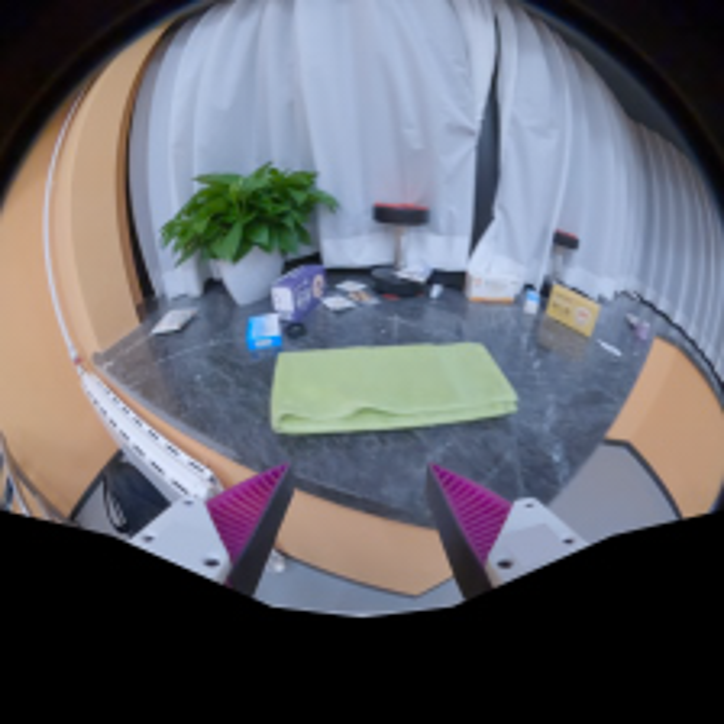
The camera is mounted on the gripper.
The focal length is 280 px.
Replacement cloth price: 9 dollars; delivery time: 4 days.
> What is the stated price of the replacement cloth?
The replacement cloth is priced at 9 dollars.
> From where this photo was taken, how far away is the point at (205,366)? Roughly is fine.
Estimated at 525 mm.
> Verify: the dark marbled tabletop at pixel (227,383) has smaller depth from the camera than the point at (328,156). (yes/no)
Yes.
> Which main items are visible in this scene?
Towel, potted plant, small boxes, curtains, table, gripper fingers
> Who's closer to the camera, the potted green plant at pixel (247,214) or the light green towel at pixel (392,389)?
It looks like the light green towel is nearer.
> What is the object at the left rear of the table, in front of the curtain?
A potted green plant
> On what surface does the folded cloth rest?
The folded cloth rests on the dark marbled tabletop.
